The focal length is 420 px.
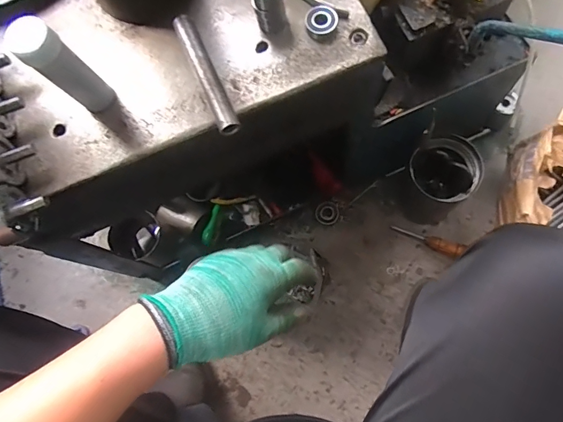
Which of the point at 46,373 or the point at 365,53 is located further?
the point at 365,53

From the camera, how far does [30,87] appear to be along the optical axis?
46.7cm

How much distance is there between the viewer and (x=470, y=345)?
315 millimetres

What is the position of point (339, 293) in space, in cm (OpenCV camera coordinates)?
(11.4, 15.9, 79.9)

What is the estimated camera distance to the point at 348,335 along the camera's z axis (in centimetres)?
77.9

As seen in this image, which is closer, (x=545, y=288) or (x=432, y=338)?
(x=545, y=288)

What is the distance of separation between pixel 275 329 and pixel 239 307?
0.04 m

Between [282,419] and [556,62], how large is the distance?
2.886 ft

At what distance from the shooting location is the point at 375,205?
822 millimetres

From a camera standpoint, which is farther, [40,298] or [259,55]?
[40,298]

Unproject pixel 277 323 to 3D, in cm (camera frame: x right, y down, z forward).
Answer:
(-0.2, 10.3, 38.1)

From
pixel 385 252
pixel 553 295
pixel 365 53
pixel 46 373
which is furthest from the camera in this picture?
pixel 385 252

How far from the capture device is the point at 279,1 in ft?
1.37

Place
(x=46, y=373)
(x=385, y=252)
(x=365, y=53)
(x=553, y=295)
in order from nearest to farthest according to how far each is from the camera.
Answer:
(x=553, y=295) < (x=46, y=373) < (x=365, y=53) < (x=385, y=252)

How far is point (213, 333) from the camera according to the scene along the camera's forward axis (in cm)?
34.7

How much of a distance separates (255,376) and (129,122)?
0.54 metres

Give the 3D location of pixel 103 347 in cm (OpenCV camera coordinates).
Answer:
(-13.5, 10.5, 33.6)

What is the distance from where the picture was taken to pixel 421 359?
354 mm

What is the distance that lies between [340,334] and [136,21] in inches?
23.71

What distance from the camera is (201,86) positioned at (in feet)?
1.39

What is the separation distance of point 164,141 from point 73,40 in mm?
175

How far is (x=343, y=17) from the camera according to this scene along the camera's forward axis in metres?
0.44

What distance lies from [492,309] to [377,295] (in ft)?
1.60
